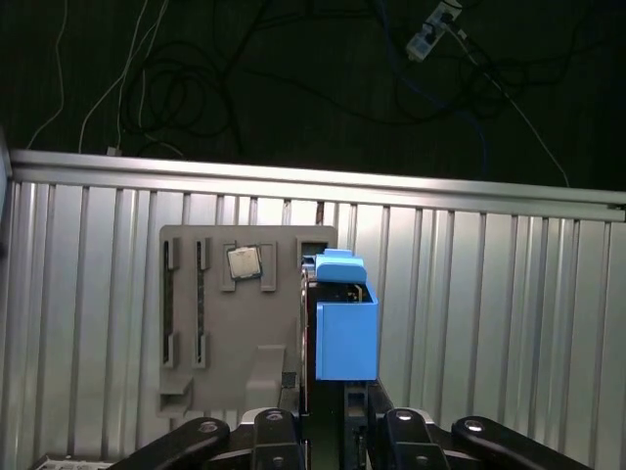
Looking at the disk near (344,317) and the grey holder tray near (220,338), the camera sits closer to the disk.
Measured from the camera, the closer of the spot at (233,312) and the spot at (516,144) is the spot at (233,312).
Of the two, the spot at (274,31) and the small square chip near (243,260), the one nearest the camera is the small square chip near (243,260).
